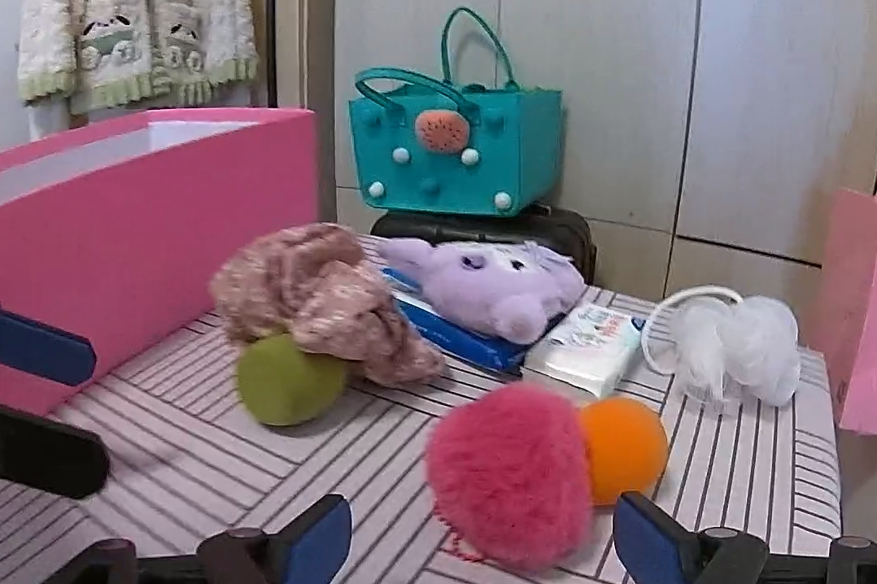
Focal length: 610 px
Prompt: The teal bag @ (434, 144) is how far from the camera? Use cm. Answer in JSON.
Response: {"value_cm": 89.0}

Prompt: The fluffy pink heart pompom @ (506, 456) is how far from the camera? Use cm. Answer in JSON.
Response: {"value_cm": 19.0}

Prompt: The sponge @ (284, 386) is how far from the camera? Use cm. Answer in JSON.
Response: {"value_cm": 24.6}

